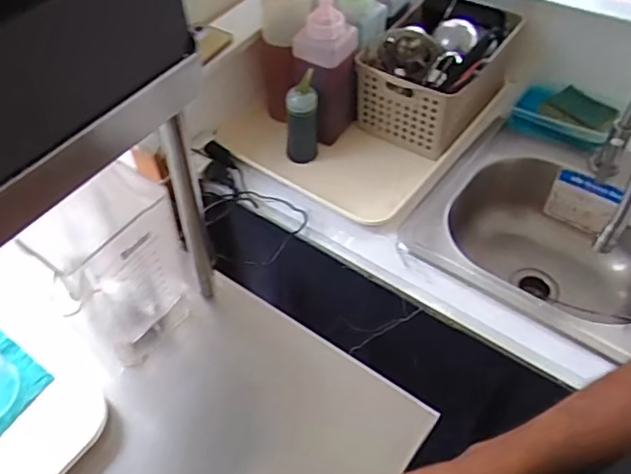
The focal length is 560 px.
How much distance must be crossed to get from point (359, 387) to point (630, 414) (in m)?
0.377

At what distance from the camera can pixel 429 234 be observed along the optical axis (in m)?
0.841

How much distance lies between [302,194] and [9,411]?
1.629 ft

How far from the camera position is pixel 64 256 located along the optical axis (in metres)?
0.694

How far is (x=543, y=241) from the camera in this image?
980 millimetres

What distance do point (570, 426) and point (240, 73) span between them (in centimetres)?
66.8

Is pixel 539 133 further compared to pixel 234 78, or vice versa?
pixel 539 133

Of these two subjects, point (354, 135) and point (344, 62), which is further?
point (354, 135)

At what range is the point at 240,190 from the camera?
0.876 metres

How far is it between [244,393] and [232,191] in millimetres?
310

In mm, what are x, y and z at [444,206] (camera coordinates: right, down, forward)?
(192, -47, 871)

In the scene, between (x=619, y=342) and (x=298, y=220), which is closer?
(x=619, y=342)

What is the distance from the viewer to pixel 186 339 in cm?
72.1

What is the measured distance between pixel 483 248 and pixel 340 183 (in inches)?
10.70

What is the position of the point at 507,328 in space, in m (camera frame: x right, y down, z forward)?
(0.242, 0.116, 0.743)

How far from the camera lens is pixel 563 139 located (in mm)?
974

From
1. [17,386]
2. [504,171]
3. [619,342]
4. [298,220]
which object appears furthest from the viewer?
[504,171]

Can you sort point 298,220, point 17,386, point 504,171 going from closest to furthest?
point 17,386 < point 298,220 < point 504,171

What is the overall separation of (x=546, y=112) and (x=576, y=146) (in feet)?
0.244

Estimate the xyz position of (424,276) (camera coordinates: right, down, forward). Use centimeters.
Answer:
(14.9, 5.5, 79.7)

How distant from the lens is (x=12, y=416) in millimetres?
615

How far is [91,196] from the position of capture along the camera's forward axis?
0.690 m

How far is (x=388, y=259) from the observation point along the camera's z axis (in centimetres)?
81.5
